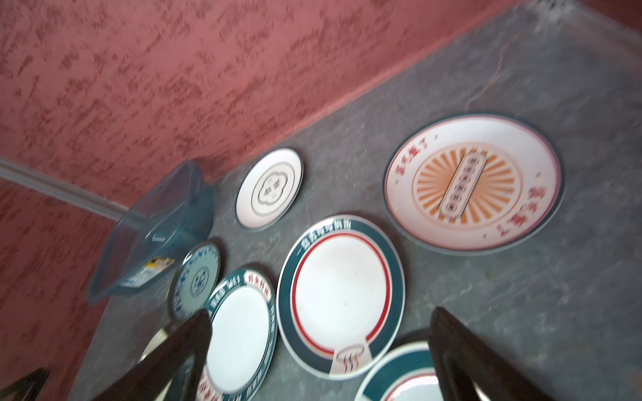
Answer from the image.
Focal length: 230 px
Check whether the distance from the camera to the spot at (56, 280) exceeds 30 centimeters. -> Yes
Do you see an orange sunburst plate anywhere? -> Yes
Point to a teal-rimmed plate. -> (340, 294)
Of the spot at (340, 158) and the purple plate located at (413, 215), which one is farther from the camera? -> Not in this picture
